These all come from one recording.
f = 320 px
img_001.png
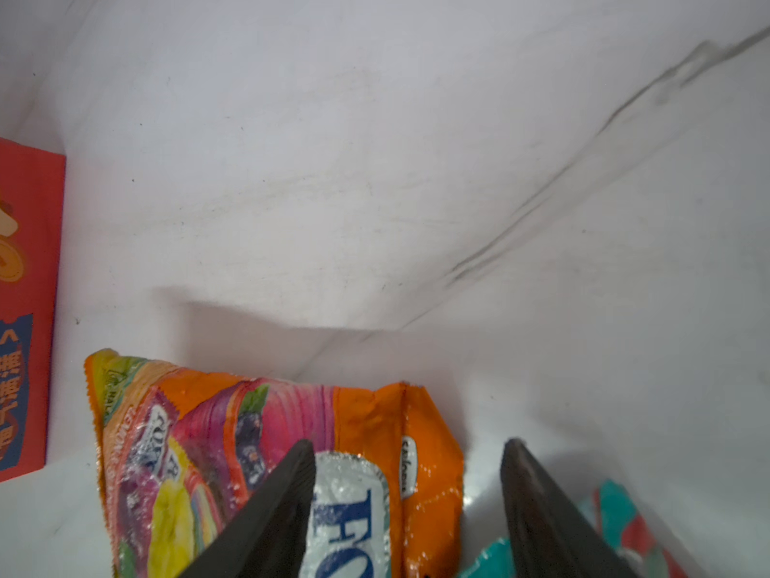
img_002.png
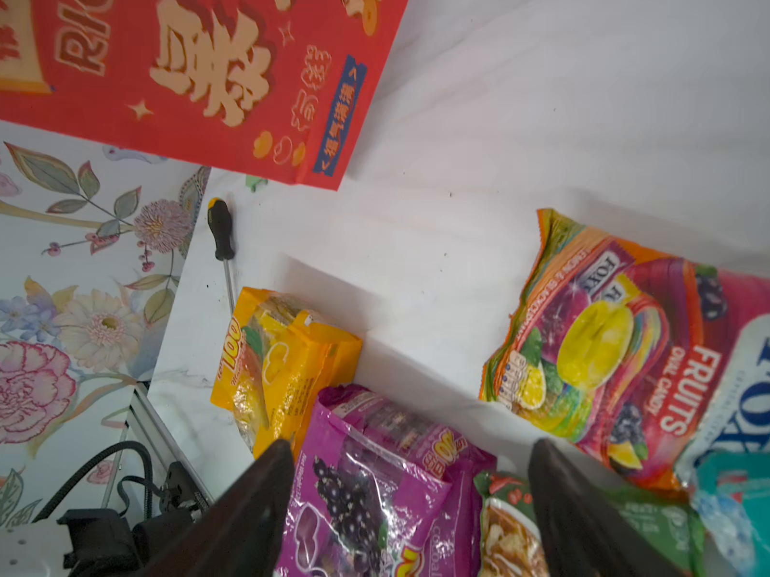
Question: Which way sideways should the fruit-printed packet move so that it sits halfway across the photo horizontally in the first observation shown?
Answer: right

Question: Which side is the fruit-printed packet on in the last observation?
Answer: right

